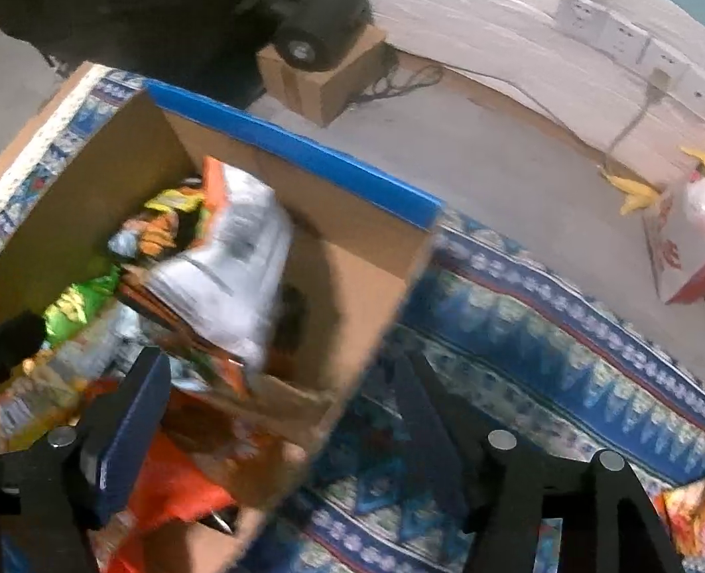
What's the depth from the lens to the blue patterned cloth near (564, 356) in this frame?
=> It's 26.0 centimetres away.
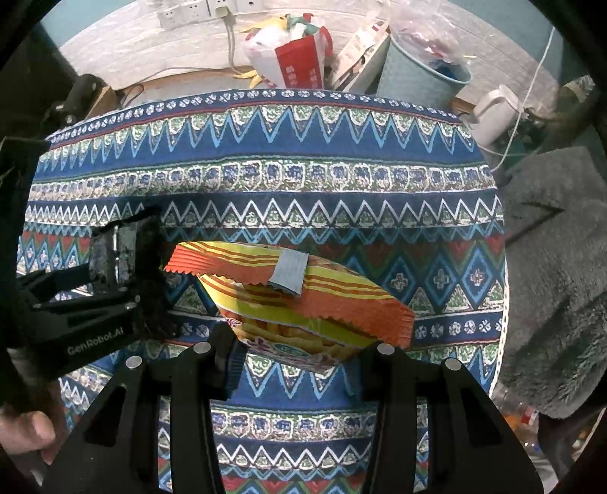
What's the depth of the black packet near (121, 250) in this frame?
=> It's 14.5 centimetres away.
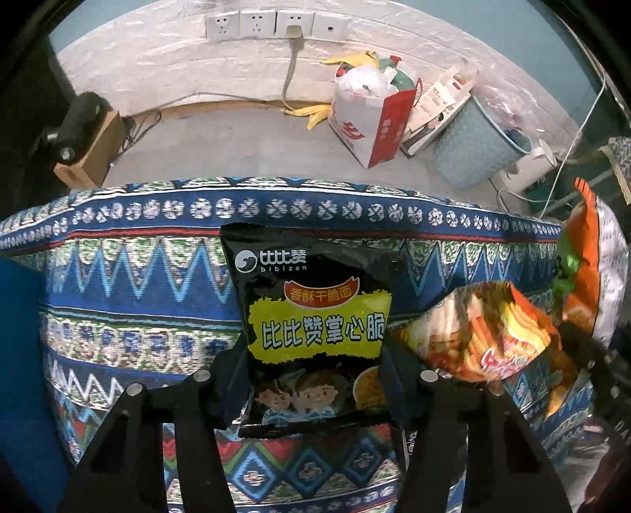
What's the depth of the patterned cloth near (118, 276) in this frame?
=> It's 10.6 centimetres away.
